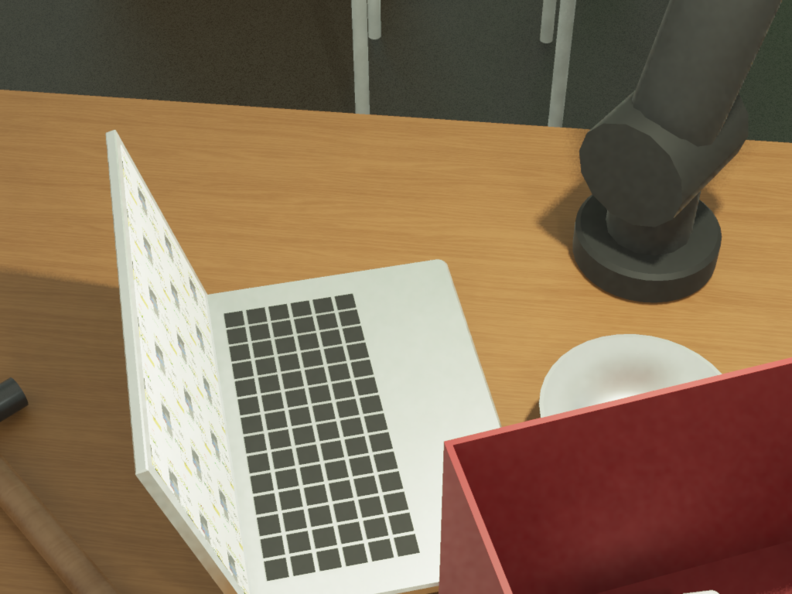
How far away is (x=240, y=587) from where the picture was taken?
880mm

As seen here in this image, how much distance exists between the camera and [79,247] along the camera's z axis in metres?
1.17

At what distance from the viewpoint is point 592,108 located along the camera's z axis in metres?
2.69

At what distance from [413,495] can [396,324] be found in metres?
0.17

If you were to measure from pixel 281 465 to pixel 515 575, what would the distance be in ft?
0.70

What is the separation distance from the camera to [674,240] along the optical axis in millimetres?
1097

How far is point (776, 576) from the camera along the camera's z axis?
92.5 cm

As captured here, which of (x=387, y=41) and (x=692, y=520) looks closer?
(x=692, y=520)

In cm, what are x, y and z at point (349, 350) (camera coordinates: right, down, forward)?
(-3.8, 4.4, 106.3)

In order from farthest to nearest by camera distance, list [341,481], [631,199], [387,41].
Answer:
[387,41] > [631,199] > [341,481]

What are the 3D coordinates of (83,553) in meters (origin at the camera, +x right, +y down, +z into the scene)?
(-0.223, 0.183, 0.923)

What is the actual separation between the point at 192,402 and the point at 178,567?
12.3 cm

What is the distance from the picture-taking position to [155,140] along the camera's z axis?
1270 millimetres

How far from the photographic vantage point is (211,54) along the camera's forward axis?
283.1cm

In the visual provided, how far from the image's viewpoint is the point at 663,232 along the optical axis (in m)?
1.09

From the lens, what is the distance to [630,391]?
103.2 centimetres

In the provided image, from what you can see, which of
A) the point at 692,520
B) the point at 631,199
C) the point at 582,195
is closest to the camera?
the point at 692,520

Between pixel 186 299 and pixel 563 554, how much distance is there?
1.177 ft

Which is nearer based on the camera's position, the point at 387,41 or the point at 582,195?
the point at 582,195

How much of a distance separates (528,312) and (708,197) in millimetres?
230

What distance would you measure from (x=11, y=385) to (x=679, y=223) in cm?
56.1

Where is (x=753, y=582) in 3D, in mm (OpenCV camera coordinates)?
(255, 204, 922)

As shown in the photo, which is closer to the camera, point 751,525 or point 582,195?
point 751,525
